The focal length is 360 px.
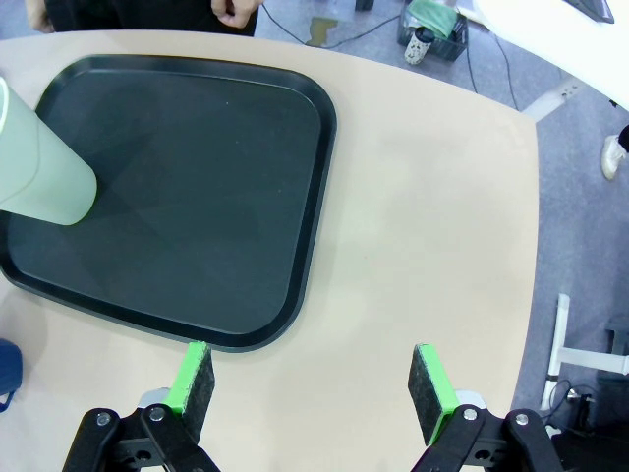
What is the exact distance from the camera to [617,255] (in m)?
1.305

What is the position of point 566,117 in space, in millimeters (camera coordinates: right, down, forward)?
(1260, -640, 1382)

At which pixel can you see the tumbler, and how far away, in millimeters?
(39, 177), 199 millimeters

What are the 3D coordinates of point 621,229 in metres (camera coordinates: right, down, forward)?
(1.566, -0.079, 1.325)

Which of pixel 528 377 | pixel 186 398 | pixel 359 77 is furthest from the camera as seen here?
pixel 528 377

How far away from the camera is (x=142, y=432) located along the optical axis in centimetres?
8.5

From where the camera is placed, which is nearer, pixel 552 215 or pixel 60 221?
pixel 60 221

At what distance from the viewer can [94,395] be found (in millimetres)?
276

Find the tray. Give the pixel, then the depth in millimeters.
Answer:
(198, 197), 309 millimeters

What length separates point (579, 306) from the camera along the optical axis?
1.256 m

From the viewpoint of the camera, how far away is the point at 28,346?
274mm

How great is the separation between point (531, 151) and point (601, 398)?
65.90 inches

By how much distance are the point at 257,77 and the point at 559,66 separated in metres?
0.448

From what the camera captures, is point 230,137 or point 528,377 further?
point 528,377

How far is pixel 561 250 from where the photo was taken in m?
1.277

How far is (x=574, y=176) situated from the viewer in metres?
1.332

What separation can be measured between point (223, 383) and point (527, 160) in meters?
0.398

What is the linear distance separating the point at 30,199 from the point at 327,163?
0.830 feet

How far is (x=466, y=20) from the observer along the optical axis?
1265mm
